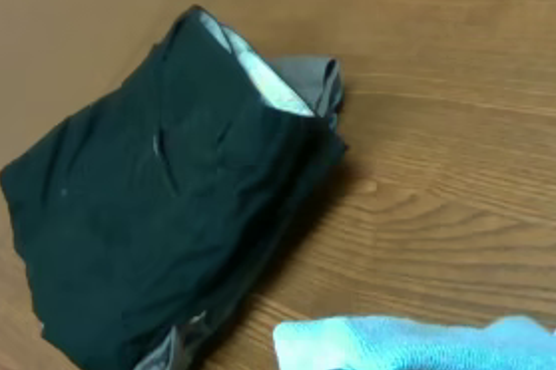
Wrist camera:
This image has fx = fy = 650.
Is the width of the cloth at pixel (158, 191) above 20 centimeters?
Yes
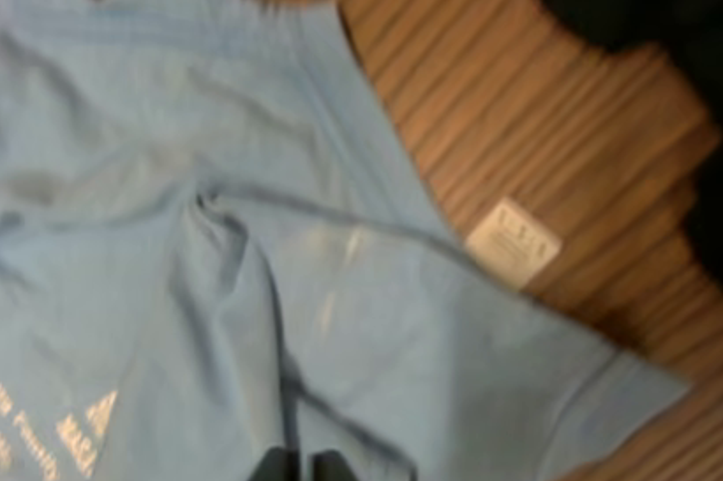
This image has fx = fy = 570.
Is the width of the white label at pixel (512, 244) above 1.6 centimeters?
Yes
